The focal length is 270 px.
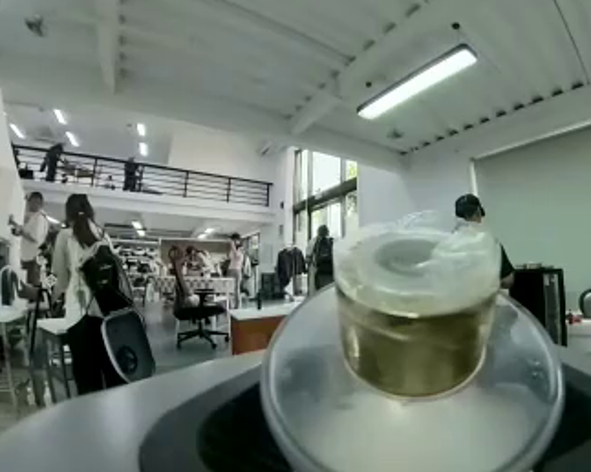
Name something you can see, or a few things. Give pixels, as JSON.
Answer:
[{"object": "container", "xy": [414, 359]}]

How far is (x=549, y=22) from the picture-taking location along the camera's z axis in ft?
3.685

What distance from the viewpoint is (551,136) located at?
7.215 feet

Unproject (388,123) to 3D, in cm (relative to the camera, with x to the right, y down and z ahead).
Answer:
(112.5, -146.6, 325.2)

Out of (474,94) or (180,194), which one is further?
(180,194)

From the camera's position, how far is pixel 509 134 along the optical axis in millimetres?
2582

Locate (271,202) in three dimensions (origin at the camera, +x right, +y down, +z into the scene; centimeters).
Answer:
(-53.3, -73.4, 632.3)

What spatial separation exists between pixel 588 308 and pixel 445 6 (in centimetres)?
206.6

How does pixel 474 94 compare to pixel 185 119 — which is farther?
pixel 185 119

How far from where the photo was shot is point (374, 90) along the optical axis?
2571 mm

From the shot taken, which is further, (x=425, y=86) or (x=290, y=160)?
(x=290, y=160)

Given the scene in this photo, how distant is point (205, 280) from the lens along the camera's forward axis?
4465mm

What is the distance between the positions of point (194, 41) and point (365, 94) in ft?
5.533

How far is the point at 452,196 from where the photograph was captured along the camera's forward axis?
3.416 metres

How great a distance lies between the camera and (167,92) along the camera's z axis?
279.6cm

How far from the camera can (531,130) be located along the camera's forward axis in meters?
2.308

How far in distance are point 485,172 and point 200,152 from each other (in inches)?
203.46

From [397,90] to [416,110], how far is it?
1150 mm
